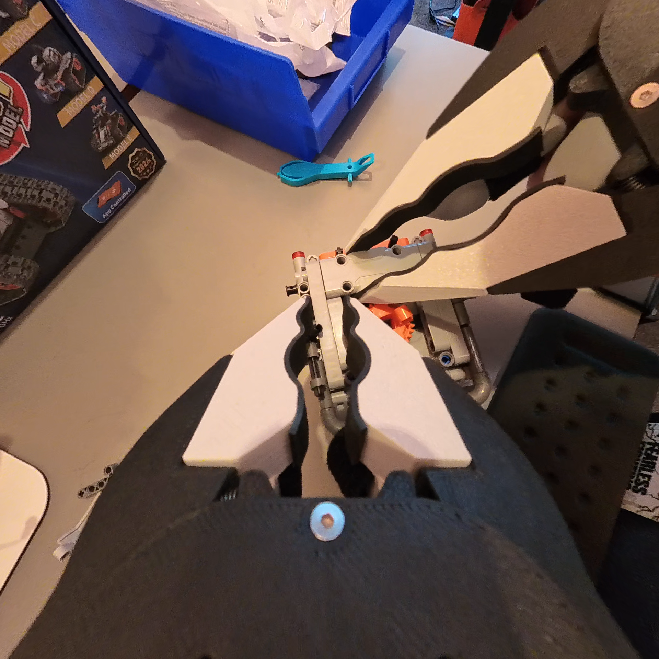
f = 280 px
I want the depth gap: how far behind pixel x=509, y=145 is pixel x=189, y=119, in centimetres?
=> 21.9
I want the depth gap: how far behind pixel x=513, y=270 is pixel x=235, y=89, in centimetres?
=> 14.5
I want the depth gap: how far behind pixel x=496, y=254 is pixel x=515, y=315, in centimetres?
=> 14.4
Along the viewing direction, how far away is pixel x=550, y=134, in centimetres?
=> 10.2
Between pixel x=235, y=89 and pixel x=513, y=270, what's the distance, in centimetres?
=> 28.5
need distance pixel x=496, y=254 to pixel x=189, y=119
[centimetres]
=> 37.6
